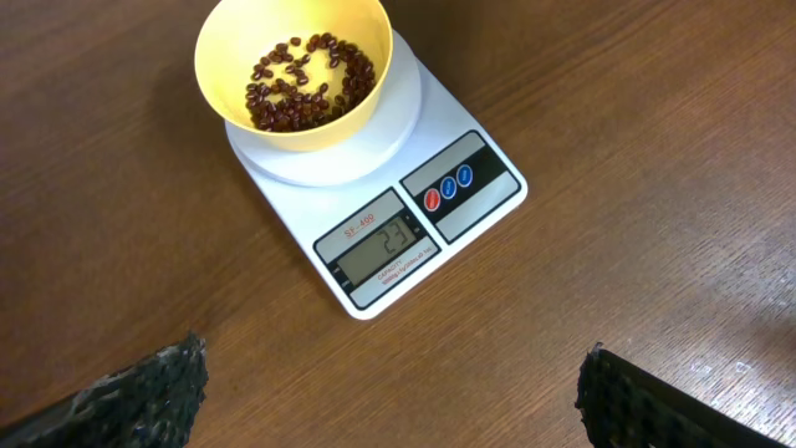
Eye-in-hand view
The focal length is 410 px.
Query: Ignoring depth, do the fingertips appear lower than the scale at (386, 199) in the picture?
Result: yes
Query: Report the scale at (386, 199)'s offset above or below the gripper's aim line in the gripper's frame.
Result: 3.4 cm down
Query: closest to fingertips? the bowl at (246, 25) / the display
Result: the display
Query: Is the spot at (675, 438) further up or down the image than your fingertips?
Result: down
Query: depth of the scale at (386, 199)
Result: 27.7 cm
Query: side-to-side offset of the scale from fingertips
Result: 0.8 cm left
